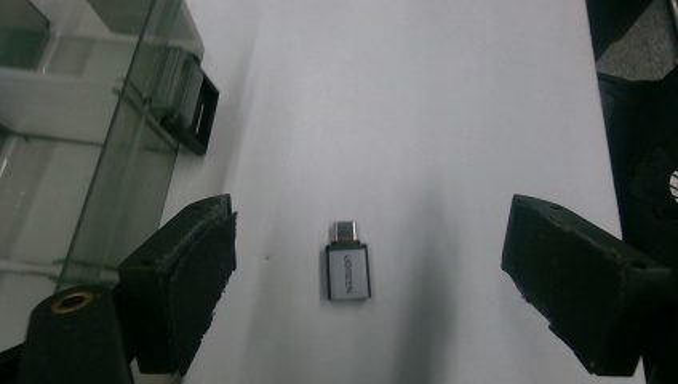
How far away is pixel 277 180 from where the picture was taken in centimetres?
13.3

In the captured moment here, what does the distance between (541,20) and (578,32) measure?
18 mm

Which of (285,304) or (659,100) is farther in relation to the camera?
(659,100)

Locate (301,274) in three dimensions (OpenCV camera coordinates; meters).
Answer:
(-0.013, 0.029, 0.123)

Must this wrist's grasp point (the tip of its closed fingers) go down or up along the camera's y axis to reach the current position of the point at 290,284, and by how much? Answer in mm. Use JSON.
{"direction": "down", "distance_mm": 25}

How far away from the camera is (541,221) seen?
3.11 inches

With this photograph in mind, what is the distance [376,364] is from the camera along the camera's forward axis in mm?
116

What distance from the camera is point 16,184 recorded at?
0.12 metres

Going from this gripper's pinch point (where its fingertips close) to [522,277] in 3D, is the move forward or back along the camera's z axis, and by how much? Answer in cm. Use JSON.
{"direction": "back", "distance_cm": 2.7}

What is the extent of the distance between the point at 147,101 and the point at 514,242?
109 mm

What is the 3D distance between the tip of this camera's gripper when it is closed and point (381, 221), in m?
0.02

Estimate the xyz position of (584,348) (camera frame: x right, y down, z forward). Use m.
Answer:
(0.049, 0.031, 0.068)

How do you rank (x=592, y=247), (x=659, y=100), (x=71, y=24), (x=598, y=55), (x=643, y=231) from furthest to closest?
(x=598, y=55), (x=659, y=100), (x=643, y=231), (x=71, y=24), (x=592, y=247)

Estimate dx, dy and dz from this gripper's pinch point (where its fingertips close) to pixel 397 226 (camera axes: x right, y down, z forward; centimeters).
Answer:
(1.2, 0.5, 1.6)

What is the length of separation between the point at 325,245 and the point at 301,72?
0.07 meters

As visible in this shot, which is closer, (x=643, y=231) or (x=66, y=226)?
(x=66, y=226)

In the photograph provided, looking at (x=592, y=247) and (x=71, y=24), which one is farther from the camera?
(x=71, y=24)

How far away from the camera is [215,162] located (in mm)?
133

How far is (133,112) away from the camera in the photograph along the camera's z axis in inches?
3.82

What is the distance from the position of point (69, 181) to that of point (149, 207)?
4.1 centimetres

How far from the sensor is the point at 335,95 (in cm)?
14.4

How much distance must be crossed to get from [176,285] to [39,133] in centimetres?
11.2

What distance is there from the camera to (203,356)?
11.4 cm

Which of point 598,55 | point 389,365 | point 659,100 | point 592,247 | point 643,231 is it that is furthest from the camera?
point 598,55

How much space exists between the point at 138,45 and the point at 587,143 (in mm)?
168

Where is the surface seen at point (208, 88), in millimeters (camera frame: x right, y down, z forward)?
(-47, -38, 126)

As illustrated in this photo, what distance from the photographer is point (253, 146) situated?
13.6 centimetres
